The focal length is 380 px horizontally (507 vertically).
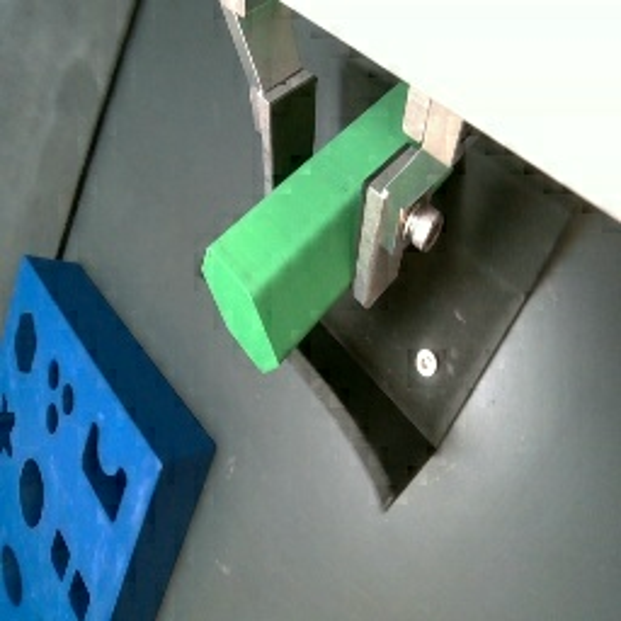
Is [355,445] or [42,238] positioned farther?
[42,238]

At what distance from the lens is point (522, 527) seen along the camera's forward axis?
17.7 cm

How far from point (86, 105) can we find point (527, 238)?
0.381m

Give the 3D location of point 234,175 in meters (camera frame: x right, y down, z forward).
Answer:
(-0.051, -0.076, 0.279)

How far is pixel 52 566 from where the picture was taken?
0.972 ft

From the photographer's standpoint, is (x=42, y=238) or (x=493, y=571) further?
(x=42, y=238)

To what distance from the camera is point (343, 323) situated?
0.724ft

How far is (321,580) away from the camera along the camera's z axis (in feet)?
0.755

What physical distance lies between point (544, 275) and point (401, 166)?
102 millimetres

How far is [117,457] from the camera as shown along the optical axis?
0.846 ft

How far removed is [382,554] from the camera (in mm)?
212

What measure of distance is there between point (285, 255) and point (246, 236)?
0.047 feet

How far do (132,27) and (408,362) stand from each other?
342mm

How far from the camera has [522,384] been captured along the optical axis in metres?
0.180

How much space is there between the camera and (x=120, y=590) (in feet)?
0.829

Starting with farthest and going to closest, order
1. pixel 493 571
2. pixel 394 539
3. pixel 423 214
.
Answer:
pixel 394 539
pixel 493 571
pixel 423 214

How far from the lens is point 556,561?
0.170 meters

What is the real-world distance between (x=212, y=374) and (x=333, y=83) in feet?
0.567

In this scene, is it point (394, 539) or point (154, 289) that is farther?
point (154, 289)

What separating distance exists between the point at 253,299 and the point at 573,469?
155mm

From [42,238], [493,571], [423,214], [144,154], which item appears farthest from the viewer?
[42,238]

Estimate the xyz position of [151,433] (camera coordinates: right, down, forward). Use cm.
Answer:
(-10.1, 6.0, 25.1)

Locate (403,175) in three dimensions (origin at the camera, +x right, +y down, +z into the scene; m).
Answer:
(0.031, -0.032, 0.118)
